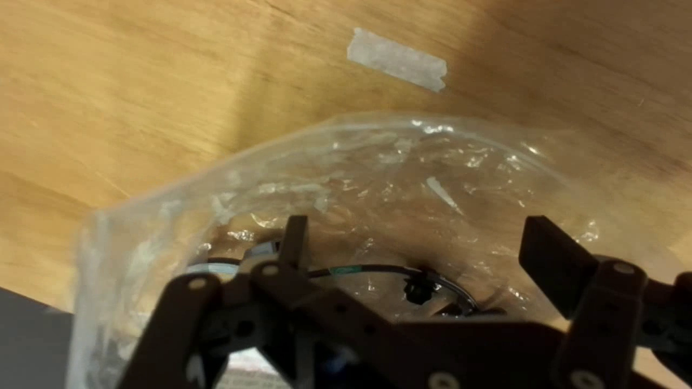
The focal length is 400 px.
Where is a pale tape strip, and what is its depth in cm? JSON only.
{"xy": [398, 59], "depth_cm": 16.0}
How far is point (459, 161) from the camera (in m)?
0.18
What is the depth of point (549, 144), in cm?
16.7
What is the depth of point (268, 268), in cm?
11.3
